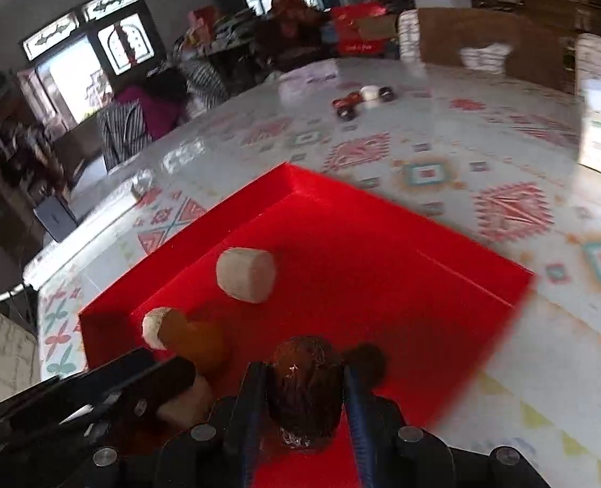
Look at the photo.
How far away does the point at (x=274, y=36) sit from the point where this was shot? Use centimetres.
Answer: Its depth is about 297.3 cm.
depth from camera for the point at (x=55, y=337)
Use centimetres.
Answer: The depth is 26.9 cm.
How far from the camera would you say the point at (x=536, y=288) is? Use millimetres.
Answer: 172 mm, roughly.
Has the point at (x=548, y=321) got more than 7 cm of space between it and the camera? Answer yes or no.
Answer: yes
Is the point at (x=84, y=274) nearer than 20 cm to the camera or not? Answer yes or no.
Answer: no
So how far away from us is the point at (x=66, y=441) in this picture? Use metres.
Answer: I'd say 0.077 m.
